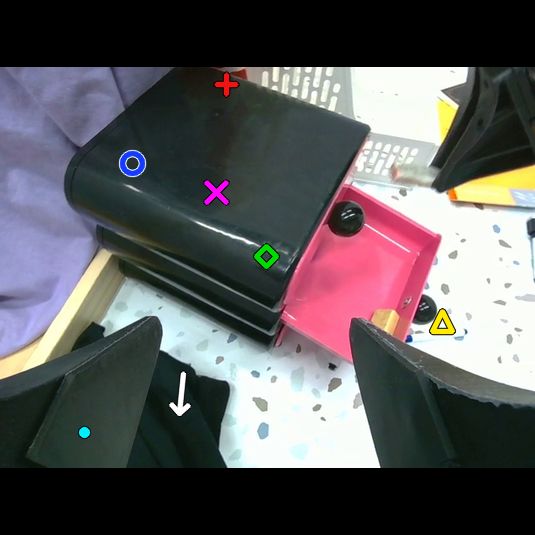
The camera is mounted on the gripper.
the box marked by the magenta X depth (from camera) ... 23.7 cm.
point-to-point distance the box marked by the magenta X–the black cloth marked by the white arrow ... 18.8 cm.
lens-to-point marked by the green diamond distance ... 21.8 cm.
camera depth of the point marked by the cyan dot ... 8.7 cm.
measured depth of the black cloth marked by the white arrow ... 27.6 cm.
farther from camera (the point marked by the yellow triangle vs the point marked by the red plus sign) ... The point marked by the yellow triangle.
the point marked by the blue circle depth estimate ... 24.5 cm.
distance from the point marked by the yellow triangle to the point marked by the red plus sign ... 35.5 cm.
